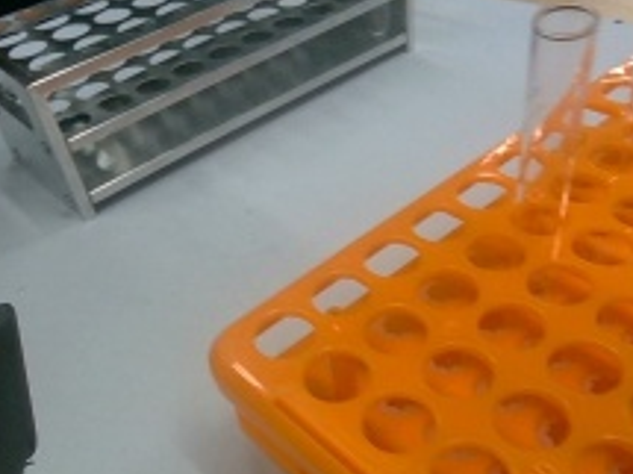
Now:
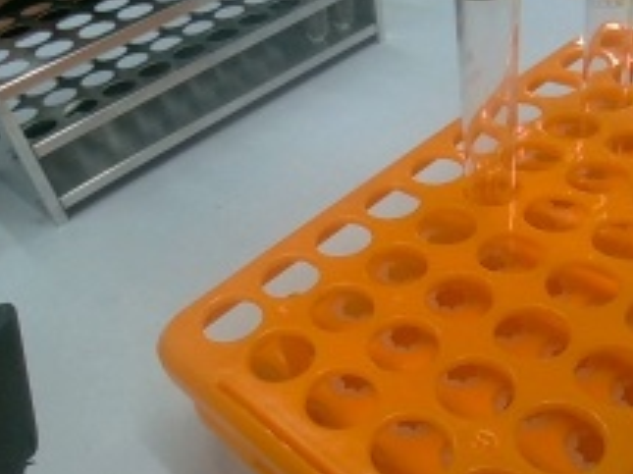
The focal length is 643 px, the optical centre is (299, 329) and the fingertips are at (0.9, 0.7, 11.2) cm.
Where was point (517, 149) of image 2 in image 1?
[567, 179]
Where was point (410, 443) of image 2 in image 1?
[468, 470]
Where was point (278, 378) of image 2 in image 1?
[334, 397]
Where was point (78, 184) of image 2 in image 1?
[107, 180]
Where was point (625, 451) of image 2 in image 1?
out of view
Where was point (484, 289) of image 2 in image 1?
[535, 320]
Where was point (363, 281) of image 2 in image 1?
[414, 303]
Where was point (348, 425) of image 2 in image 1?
[406, 449]
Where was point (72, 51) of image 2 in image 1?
[111, 47]
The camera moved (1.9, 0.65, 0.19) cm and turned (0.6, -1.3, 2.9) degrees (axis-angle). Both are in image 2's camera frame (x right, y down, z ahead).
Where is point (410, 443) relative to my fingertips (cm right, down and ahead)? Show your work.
Match in image 1: (468, 470)
Lens distortion: small
Corrected for the turn = (468, 470) rotated by (-0.6, 1.3, -2.9) degrees = (491, 469)
Shift in x = 491 − 410 = 81 px
Pixels from centre = 491 − 299 = 192 px
Depth = (focal length × move right − pixels from centre × move ahead) / shift = (643 × 1.9 − 192 × 0.19) / 81 = (1221.7 − 36.48) / 81 = 1185.22 / 81 = 14.6 cm
Right of the camera = (x − centre x) × depth / focal length = (410 − 299) × 14.6 / 643 = 2.5 cm
Down from the camera = (y − centre y) × depth / focal length = (443 − 329) × 14.6 / 643 = 2.6 cm
Offset = (right, down, depth) − fingertips = (2.5, 2.6, 14.6) − (0.9, 0.7, 11.2) = (1.6, 1.9, 3.4) cm
Would the fingertips close on that exact spot? no
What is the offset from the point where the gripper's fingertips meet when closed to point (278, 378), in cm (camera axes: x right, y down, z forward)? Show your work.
Match in image 1: (334, 397)
Lens distortion: small
Corrected for the turn = (334, 397) rotated by (-0.6, 1.3, -2.9) degrees = (352, 402)
Shift in x = 352 − 278 = 74 px
Pixels from centre = 352 − 299 = 53 px
Depth = (focal length × move right − pixels from centre × move ahead) / shift = (643 × 1.9 − 53 × 0.19) / 74 = (1221.7 − 10.07) / 74 = 1211.63 / 74 = 16.4 cm
Right of the camera = (x − centre x) × depth / focal length = (278 − 299) × 16.4 / 643 = -0.5 cm
Down from the camera = (y − centre y) × depth / focal length = (378 − 329) × 16.4 / 643 = 1.2 cm
Offset = (right, down, depth) − fingertips = (-0.5, 1.2, 16.4) − (0.9, 0.7, 11.2) = (-1.4, 0.5, 5.2) cm
Would the fingertips close on that exact spot? no
